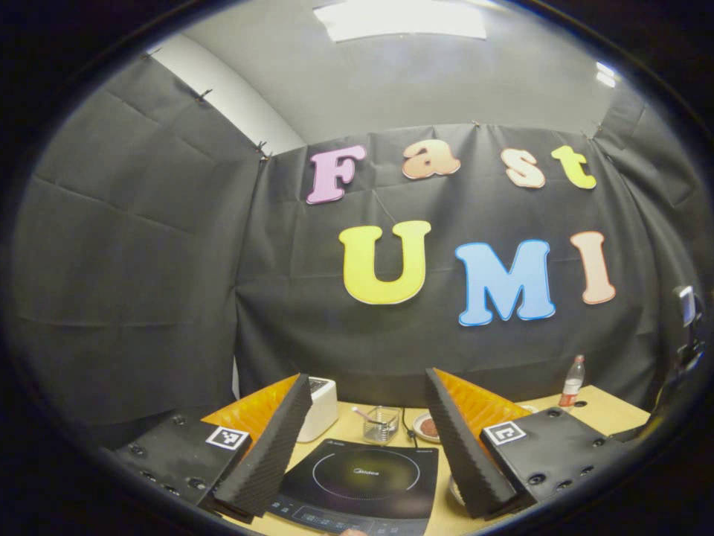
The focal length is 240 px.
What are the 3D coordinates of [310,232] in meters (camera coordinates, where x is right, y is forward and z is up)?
(-0.209, 1.042, 0.180)

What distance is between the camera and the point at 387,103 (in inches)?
83.94

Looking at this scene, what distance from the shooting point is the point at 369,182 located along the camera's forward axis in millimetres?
1056

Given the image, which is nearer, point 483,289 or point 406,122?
point 483,289

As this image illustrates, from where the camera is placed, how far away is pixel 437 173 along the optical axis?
3.142 feet

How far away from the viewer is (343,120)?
246.9 cm

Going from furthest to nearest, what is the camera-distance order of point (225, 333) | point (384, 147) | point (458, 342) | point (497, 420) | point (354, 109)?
point (354, 109) → point (384, 147) → point (225, 333) → point (458, 342) → point (497, 420)

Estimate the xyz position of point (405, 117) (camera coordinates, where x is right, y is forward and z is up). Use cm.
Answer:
(57.8, 229.7, 205.4)

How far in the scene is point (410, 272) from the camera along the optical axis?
841mm

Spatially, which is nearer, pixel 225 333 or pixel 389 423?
pixel 389 423

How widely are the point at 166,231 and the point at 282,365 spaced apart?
800 millimetres

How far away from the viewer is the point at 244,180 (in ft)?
4.000

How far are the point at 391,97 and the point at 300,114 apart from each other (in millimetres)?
1181

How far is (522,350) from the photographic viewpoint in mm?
639

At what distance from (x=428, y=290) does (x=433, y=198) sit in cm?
44.1

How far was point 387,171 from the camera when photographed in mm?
1046

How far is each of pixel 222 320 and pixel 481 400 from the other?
1038 mm
